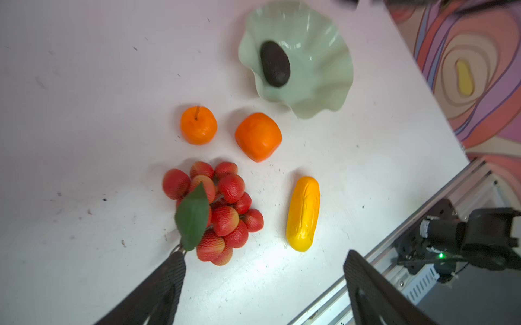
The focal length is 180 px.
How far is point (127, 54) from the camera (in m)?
0.319
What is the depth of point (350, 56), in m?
0.361
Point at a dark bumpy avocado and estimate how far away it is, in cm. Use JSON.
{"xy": [273, 58], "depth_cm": 33.9}
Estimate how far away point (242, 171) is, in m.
0.333
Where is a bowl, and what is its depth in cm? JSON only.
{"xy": [286, 23], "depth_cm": 37.1}
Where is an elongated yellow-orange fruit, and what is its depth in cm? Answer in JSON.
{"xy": [304, 205], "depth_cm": 30.5}
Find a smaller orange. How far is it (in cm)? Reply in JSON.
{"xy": [198, 120], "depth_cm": 28.6}
